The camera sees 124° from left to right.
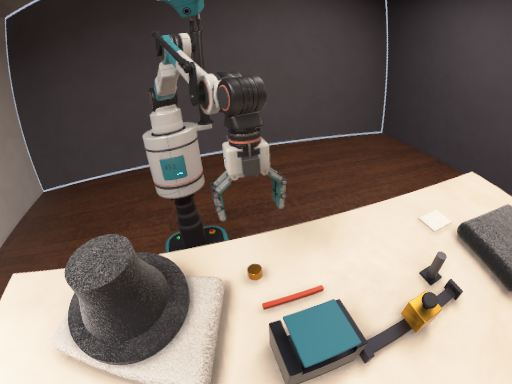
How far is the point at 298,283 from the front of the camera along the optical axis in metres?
0.62

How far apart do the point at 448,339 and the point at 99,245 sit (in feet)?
2.93

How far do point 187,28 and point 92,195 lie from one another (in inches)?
106.66

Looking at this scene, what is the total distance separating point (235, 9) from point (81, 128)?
2942 millimetres

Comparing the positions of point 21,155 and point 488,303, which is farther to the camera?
point 21,155

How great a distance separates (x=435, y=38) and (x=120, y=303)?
460.3cm

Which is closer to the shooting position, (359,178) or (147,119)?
(359,178)

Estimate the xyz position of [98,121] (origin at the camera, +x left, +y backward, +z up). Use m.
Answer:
(2.400, -2.954, 1.074)

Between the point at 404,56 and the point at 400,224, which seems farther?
the point at 404,56

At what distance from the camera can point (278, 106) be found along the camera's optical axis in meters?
3.68

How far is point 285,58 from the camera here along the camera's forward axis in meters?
3.31

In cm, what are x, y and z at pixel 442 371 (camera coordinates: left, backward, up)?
(-42.9, -31.0, -41.3)

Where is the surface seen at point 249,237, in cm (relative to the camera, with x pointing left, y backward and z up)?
(2.2, -79.8, -15.5)

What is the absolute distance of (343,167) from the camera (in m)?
3.02

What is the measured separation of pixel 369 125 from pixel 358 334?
4.79m

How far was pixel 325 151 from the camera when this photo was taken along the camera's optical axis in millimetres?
3544

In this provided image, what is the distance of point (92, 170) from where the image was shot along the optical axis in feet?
10.71

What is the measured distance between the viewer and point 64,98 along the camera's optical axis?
258.5 centimetres

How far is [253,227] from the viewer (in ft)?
6.79

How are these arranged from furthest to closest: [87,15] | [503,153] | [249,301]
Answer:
[87,15]
[503,153]
[249,301]

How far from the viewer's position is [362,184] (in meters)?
2.61

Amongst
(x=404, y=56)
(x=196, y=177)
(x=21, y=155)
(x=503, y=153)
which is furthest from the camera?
(x=404, y=56)

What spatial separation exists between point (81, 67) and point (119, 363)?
3.80 meters
